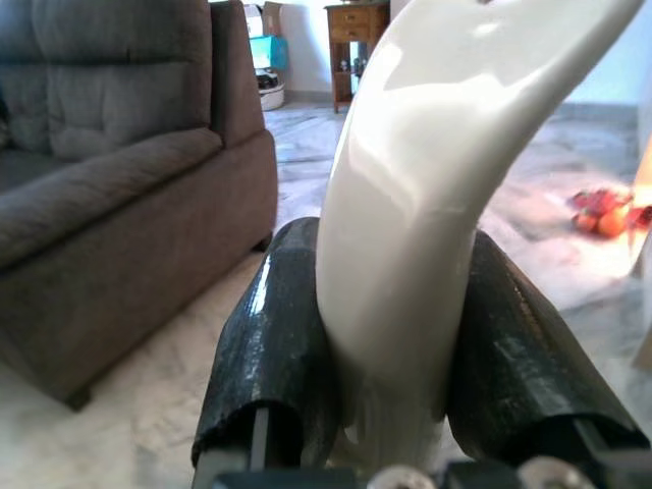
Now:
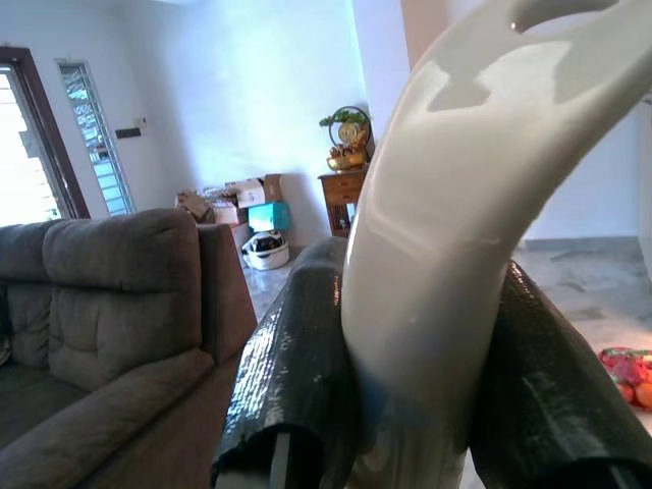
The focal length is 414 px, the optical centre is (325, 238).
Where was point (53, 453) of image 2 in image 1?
[79, 186]
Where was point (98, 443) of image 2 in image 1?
[119, 185]
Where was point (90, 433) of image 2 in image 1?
[111, 176]
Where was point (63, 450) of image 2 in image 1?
[88, 185]
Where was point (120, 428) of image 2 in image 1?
[139, 177]
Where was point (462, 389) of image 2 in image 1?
on the gripper
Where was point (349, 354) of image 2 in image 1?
on the gripper
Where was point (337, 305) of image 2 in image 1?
on the gripper
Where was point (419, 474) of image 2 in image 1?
on the gripper
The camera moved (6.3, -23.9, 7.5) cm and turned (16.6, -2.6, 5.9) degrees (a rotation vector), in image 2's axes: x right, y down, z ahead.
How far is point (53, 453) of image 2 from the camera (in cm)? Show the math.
Match in image 1: (79, 186)
Lens distortion: small
With the camera's turn undone = (79, 186) rotated by (-16.6, 2.6, -5.9) degrees = (103, 331)
Parallax in y = 331 − 453 = -122 px
Pixels from centre = 331 − 238 = 93 px
Depth = (focal length × move down − pixels from centre × move ahead) / parallax = (414 × (-23.9) − 93 × 7.5) / (-122) = (-9894.6 − 697.5) / (-122) = -10592.1 / (-122) = 86.8 cm
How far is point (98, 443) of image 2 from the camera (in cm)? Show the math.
Match in image 1: (119, 185)
Lens distortion: small
With the camera's turn undone = (119, 185) rotated by (-16.6, 2.6, -5.9) degrees = (142, 326)
Parallax in y = 326 − 443 = -117 px
Pixels from centre = 326 − 238 = 88 px
Depth = (focal length × move down − pixels from centre × move ahead) / parallax = (414 × (-23.9) − 88 × 7.5) / (-117) = (-9894.6 − 660) / (-117) = -10554.6 / (-117) = 90.2 cm
